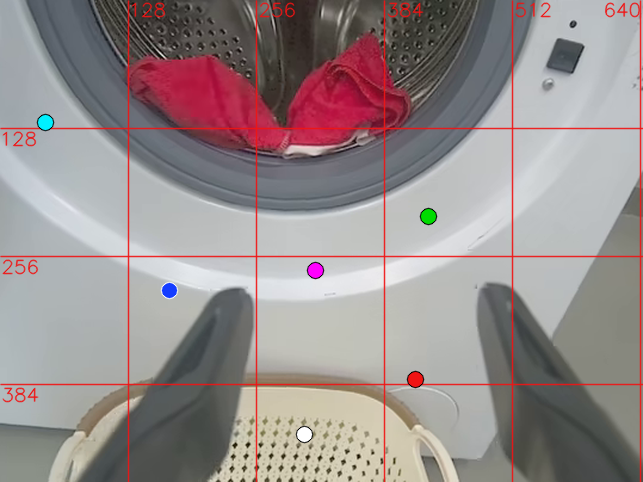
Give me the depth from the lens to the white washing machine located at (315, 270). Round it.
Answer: 50 cm
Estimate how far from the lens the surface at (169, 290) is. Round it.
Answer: 49 cm
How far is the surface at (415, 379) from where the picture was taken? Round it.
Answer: 55 cm
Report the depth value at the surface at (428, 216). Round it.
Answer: 47 cm
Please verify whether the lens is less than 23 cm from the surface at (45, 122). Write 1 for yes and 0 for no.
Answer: 0
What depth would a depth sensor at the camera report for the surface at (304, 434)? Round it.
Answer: 56 cm
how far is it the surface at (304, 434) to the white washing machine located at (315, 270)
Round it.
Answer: 17 cm
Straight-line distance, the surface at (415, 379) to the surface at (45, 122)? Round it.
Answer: 38 cm
